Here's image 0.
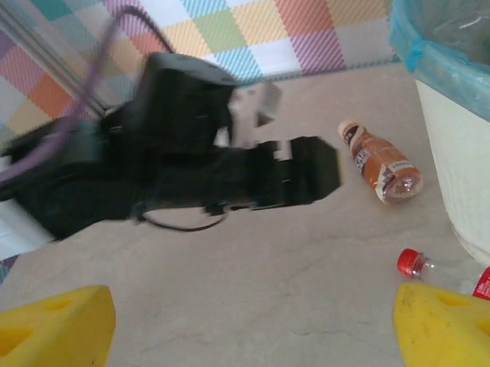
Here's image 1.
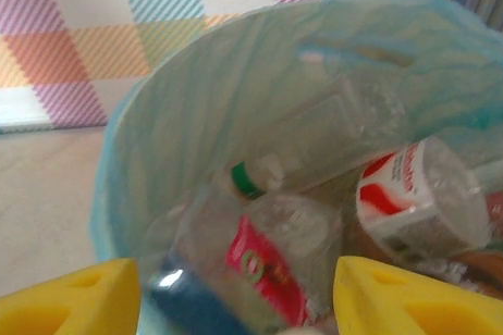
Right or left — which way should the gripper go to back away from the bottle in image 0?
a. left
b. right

a. left

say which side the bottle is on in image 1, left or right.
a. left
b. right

b. right

